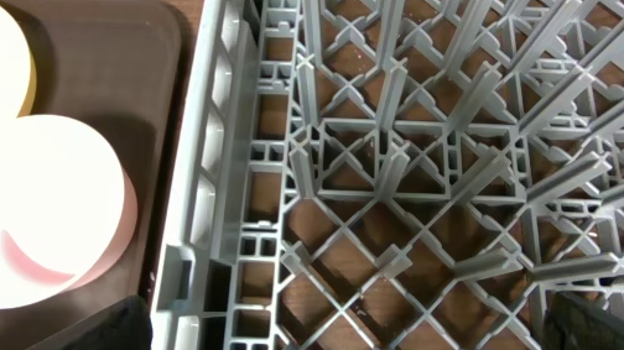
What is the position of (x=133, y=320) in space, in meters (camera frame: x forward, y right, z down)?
(0.091, -0.039, 0.032)

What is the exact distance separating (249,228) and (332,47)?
6.19 inches

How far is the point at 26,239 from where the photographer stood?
290 mm

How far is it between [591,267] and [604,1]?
259 millimetres

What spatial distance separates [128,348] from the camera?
0.292 feet

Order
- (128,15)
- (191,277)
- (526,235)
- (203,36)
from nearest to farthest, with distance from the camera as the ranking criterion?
1. (191,277)
2. (203,36)
3. (526,235)
4. (128,15)

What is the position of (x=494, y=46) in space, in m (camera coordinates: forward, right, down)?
(0.310, 0.145, -0.102)

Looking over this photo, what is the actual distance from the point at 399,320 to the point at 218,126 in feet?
0.564

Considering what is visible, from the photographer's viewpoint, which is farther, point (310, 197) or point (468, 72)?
point (468, 72)

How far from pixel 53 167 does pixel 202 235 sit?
14.6cm

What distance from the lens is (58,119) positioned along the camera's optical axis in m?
0.265

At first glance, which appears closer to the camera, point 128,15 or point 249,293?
point 249,293

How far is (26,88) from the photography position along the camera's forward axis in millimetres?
319

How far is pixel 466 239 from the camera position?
276 millimetres

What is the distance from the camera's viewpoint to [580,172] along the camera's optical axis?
8.48 inches

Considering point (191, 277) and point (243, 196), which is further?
point (243, 196)

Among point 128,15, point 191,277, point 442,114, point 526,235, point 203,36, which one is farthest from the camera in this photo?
point 128,15

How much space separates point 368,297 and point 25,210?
0.246 meters

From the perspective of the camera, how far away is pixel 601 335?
0.071m

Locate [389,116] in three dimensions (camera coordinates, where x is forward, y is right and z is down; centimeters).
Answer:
(27.4, 5.4, -4.0)

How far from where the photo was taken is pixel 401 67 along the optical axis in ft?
0.718

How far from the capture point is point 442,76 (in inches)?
12.25

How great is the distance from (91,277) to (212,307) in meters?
0.084
